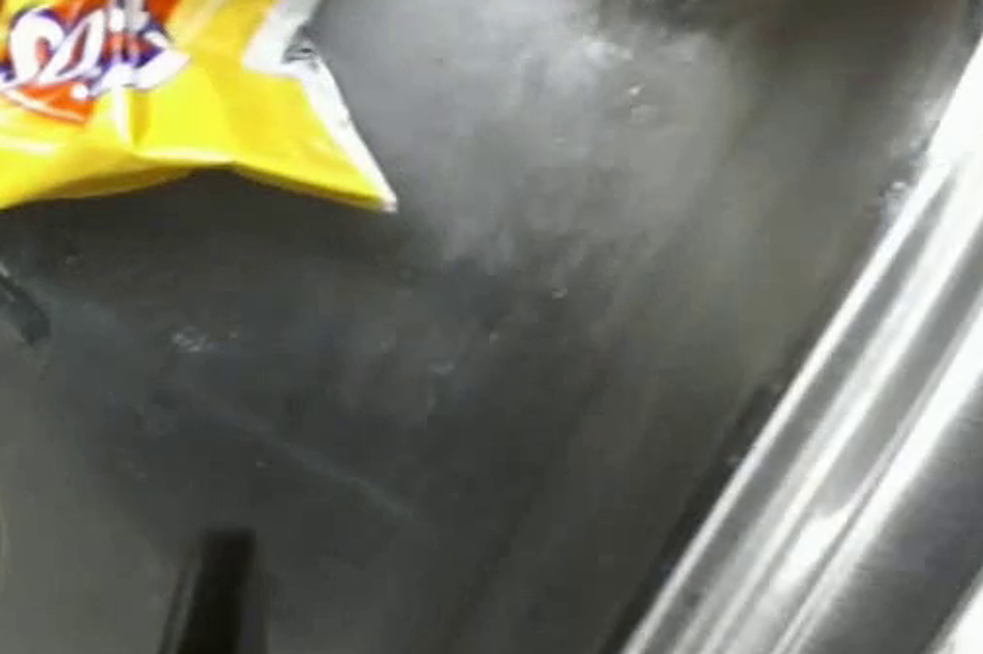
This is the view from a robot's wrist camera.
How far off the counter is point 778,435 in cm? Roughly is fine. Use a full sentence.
Relative to the counter, the height of point 778,435 is 0 centimetres.
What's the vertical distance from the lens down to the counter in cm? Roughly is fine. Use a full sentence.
The camera is 25 centimetres above the counter.
